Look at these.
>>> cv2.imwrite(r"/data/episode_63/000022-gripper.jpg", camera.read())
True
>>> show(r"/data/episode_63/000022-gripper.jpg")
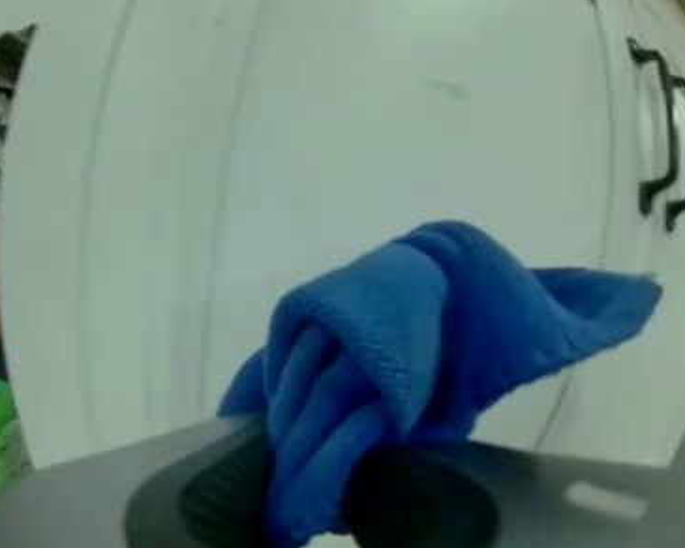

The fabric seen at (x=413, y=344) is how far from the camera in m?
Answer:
Approx. 0.082 m
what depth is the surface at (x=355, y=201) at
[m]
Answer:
Approx. 0.100 m
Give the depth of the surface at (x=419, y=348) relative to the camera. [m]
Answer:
Approx. 0.082 m
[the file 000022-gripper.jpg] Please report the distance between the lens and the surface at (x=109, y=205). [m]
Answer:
Approx. 0.081 m
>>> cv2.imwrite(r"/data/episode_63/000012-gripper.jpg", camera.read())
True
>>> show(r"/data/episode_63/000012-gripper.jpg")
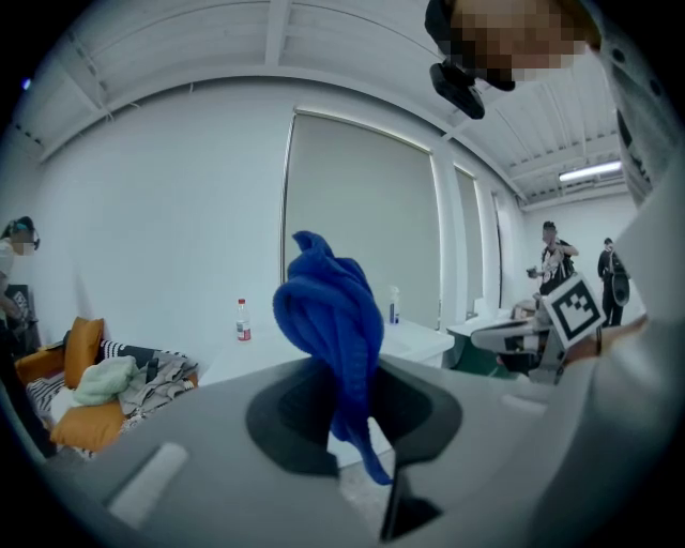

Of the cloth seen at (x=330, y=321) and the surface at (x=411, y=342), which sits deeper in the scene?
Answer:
The surface at (x=411, y=342)
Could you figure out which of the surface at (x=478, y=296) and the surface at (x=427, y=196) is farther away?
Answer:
The surface at (x=478, y=296)
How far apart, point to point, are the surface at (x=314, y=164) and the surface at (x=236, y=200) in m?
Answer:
Approx. 0.654 m
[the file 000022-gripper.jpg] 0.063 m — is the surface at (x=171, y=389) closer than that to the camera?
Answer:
Nope
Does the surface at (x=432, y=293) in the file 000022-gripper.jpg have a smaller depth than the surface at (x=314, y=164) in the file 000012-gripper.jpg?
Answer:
Yep
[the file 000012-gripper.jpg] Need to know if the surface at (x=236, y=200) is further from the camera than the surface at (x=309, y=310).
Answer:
Yep
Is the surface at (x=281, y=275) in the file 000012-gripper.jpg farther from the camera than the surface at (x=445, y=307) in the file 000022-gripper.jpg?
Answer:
Yep
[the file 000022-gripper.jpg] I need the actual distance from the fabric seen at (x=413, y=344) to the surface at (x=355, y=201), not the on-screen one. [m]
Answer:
Approx. 0.052 m
